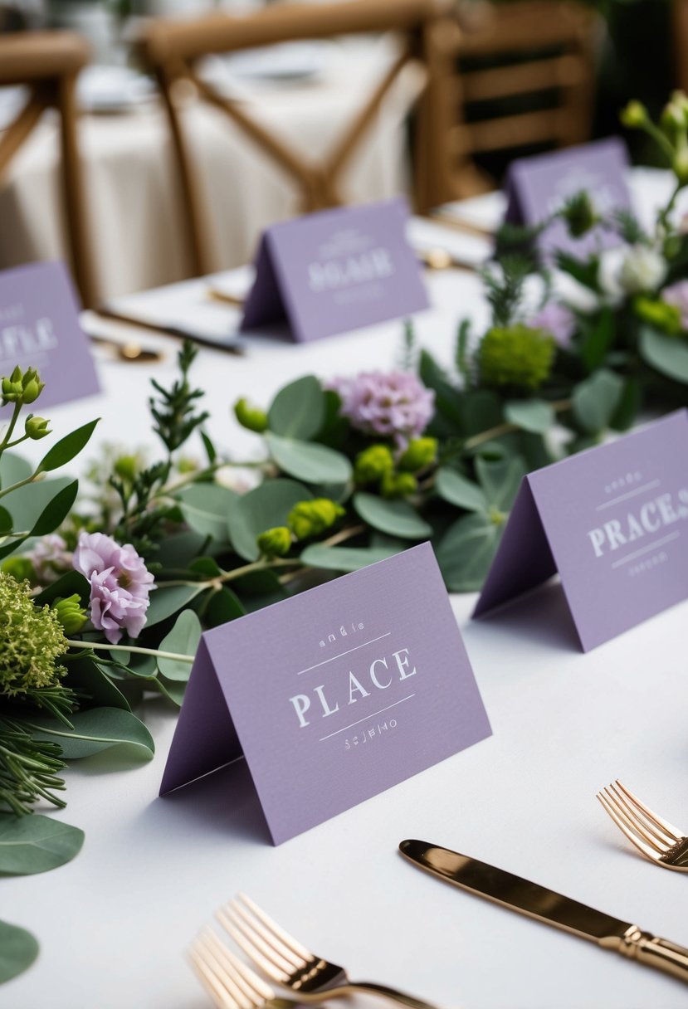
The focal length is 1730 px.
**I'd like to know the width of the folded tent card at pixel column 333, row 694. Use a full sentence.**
Width-wise, the folded tent card at pixel column 333, row 694 comes in at 7.5 centimetres.

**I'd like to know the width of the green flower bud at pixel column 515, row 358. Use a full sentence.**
Width-wise, the green flower bud at pixel column 515, row 358 comes in at 3.8 centimetres.

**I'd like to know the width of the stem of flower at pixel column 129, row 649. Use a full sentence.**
Width-wise, the stem of flower at pixel column 129, row 649 comes in at 0.2 centimetres.

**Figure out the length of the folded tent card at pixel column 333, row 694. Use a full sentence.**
Measured along its longest side, the folded tent card at pixel column 333, row 694 is about 11.6 centimetres.

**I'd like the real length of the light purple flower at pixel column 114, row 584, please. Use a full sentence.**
Measured along its longest side, the light purple flower at pixel column 114, row 584 is about 4.0 centimetres.

